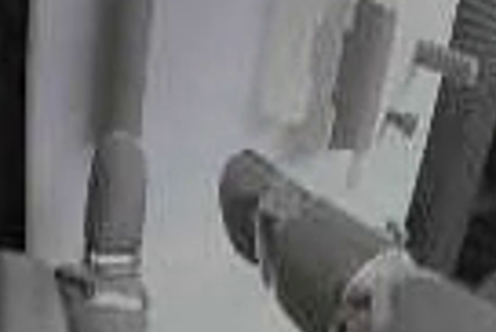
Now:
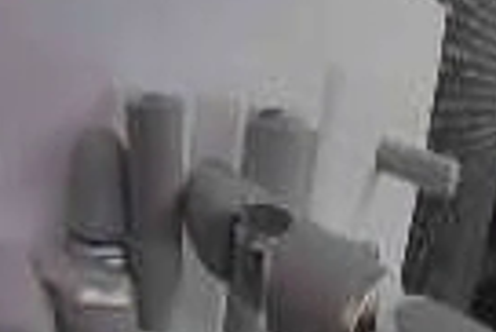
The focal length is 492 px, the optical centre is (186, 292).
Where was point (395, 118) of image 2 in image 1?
[423, 24]
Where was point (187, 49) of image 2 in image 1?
out of view
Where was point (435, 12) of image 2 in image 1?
out of view
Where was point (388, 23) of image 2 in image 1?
out of view
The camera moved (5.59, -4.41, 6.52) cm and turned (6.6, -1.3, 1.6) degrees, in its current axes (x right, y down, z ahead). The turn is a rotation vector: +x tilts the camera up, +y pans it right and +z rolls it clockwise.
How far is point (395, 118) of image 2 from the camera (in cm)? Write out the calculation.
In image 1: (423, 24)
Lens distortion: too large to triangulate
Depth by eye ≈ 25.5 cm
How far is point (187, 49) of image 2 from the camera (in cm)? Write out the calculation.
In image 1: out of view, so can't triangulate
Depth by eye ≈ 14.1 cm
